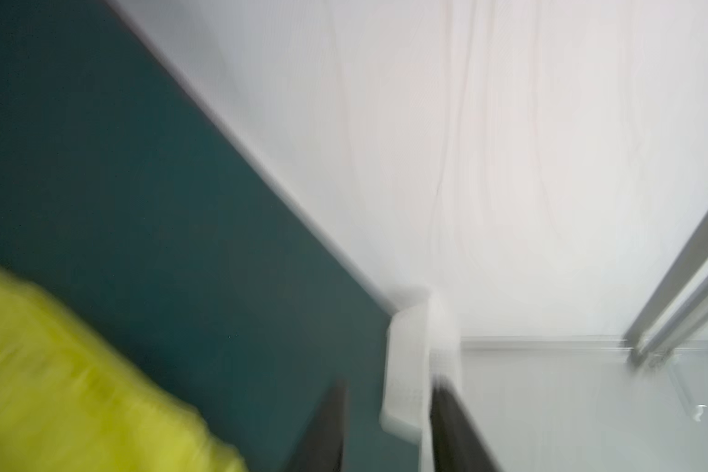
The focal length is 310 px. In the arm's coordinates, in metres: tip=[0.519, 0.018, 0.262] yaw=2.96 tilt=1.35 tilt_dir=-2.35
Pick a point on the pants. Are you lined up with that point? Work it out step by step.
Pants: at (73, 391)
Spot straight below the gripper: (14, 401)
Error right in the picture ≈ 0.025 m
Error up in the picture ≈ 0.005 m
Picture right, in the arm's axes = (cos(yaw), sin(yaw)) = (cos(2.96), sin(2.96)) = (-0.984, 0.181)
Picture up, in the arm's axes = (-sin(yaw), cos(yaw)) = (-0.181, -0.984)
Move = error right · picture right + error up · picture up = 0.025 · (-0.984, 0.181) + 0.005 · (-0.181, -0.984) = (-0.026, 0.000) m
New position = tip + move = (0.519, 0.018) + (-0.026, 0.000) = (0.493, 0.018) m
Distance to move = √((-0.026)² + 0.000²) = 0.026 m
Lined up (within 0.02 m)? 0.026 ≥ 0.02, so no
